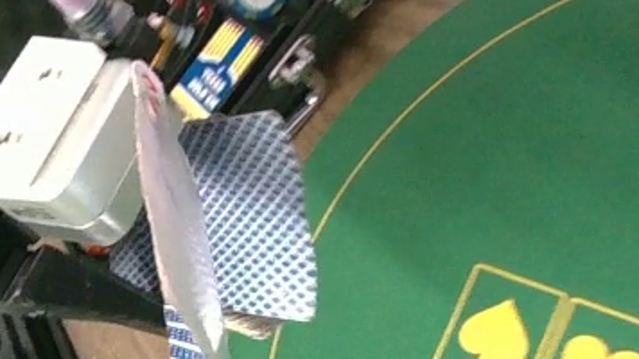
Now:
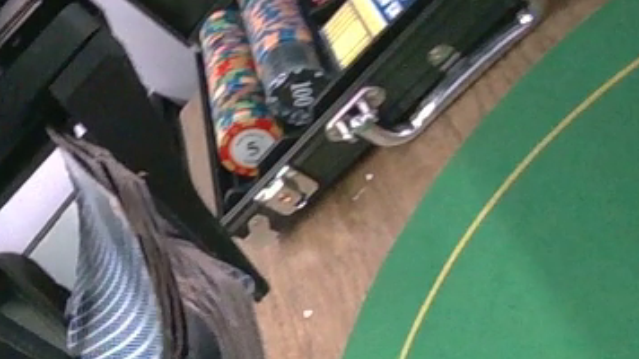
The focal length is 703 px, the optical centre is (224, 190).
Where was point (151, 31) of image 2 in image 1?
out of view
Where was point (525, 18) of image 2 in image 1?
[311, 100]
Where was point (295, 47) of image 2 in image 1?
hidden
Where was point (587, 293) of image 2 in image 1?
[394, 289]
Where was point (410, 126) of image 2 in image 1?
hidden
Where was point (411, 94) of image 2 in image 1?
hidden
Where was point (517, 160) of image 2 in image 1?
[326, 204]
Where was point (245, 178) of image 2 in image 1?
[100, 255]
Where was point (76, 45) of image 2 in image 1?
moved
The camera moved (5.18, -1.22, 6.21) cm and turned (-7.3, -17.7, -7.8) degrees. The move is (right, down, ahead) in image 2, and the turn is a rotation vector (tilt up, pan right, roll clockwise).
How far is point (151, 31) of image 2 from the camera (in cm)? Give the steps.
Match in image 1: out of view, so can't triangulate
Depth by eye ≈ 63.8 cm
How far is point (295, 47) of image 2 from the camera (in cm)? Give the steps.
Match in image 1: hidden, so can't triangulate
Depth by eye ≈ 40.3 cm
